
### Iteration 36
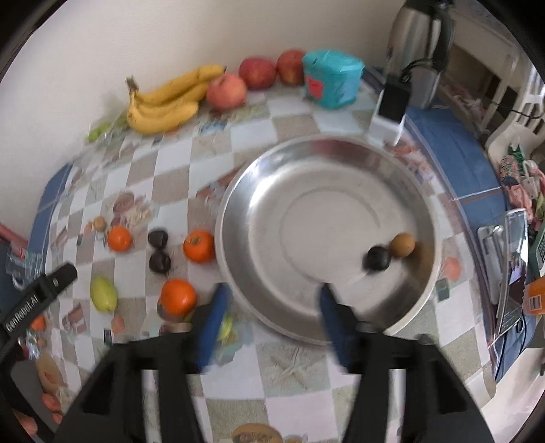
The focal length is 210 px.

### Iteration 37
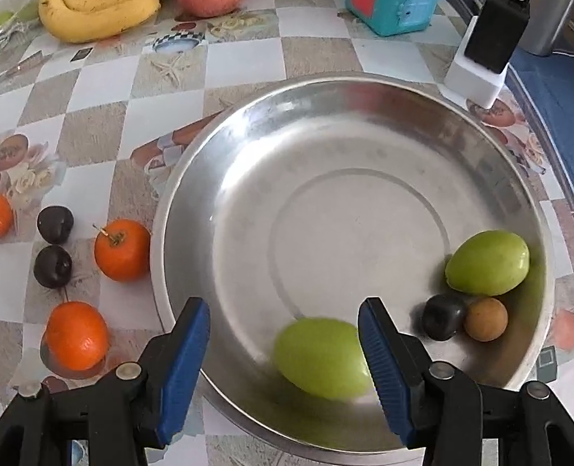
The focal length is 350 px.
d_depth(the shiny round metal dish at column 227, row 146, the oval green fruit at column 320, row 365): 0.055 m.
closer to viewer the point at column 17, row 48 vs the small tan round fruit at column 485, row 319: The small tan round fruit at column 485, row 319.
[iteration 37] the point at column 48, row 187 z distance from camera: 0.225 m.
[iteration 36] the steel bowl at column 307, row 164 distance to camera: 0.249 m.
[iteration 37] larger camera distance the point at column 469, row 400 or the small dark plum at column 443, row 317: The small dark plum at column 443, row 317.
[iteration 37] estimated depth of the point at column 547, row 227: 0.173 m.
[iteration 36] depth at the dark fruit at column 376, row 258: 0.185 m.
